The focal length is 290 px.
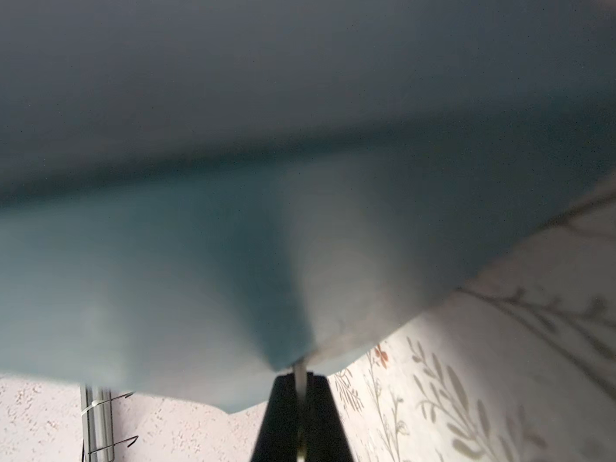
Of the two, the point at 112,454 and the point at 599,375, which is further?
the point at 112,454

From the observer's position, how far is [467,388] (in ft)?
0.27

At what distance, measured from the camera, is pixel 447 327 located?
85 millimetres

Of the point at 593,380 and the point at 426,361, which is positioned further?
the point at 426,361

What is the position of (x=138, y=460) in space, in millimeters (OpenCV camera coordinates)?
(-313, 392, 532)

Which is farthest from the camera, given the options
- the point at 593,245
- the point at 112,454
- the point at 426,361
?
the point at 112,454

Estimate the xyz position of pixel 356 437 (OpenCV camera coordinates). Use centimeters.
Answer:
(3.4, 13.6, 20.9)

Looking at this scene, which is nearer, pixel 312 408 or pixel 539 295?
pixel 539 295

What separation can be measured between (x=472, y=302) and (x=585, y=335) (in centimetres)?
2.4

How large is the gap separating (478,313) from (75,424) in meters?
0.73

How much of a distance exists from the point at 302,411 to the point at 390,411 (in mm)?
79

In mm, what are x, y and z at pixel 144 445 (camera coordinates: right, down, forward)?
(-305, 371, 540)

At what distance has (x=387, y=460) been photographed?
0.517ft

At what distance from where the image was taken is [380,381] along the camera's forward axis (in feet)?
0.47

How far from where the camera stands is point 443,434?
0.10 m

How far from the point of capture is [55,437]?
521mm

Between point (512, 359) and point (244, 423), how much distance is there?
0.64 meters

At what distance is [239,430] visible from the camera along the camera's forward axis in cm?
57.9

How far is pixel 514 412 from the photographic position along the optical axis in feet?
0.23

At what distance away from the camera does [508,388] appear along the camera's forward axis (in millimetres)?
69

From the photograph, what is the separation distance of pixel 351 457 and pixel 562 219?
0.06 m

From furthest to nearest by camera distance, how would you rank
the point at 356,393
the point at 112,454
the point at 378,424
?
the point at 112,454 → the point at 356,393 → the point at 378,424
